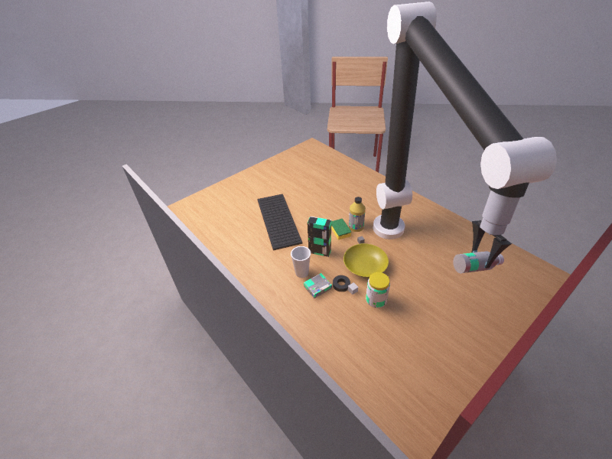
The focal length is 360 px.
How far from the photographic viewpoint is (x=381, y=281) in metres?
1.254

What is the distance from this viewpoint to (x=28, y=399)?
1.797 meters

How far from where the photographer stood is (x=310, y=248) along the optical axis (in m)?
1.503

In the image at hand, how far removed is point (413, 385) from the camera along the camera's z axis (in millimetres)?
1108

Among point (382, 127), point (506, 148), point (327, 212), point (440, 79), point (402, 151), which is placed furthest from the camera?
point (382, 127)

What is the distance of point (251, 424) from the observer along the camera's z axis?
1675 mm

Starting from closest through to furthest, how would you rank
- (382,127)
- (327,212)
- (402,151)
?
1. (402,151)
2. (327,212)
3. (382,127)

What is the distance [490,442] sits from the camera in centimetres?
158.7

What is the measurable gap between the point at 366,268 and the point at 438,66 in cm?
76.5

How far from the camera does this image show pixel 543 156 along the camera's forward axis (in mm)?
792

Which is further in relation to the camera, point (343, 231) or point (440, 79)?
point (343, 231)

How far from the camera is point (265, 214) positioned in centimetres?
169.3

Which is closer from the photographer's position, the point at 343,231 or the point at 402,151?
the point at 402,151

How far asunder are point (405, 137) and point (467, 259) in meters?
0.542

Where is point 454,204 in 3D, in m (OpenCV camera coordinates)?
(1.123, -0.189, 2.766)

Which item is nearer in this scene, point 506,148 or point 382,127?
point 506,148

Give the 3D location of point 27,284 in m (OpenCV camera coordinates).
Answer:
(-1.787, 0.351, 2.343)

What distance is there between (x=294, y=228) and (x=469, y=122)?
884mm

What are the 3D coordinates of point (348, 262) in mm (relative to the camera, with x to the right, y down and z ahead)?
(170, 130, 1463)

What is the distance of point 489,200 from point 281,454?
4.508 feet

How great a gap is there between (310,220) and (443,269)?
559mm

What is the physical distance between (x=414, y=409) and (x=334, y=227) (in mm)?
777

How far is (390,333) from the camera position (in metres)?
1.240
